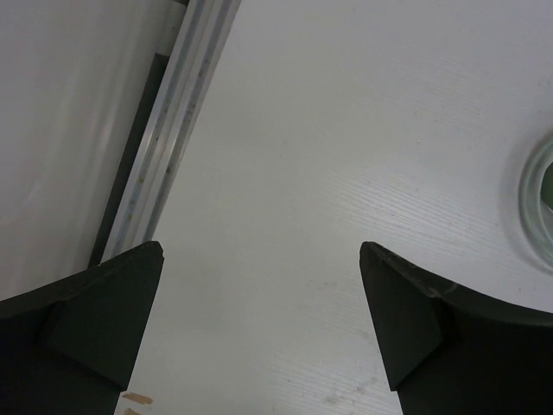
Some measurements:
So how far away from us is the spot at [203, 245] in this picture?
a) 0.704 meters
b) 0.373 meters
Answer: b) 0.373 meters
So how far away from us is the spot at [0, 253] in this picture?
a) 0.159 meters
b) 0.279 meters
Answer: b) 0.279 meters
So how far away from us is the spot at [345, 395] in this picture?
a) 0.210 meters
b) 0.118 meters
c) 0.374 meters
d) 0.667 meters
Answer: c) 0.374 meters
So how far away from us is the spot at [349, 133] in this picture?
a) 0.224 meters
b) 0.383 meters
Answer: b) 0.383 meters
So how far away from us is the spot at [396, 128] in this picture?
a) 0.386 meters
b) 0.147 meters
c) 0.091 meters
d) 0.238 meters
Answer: a) 0.386 meters
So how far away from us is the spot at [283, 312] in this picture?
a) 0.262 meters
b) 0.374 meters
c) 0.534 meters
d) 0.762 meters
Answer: b) 0.374 meters
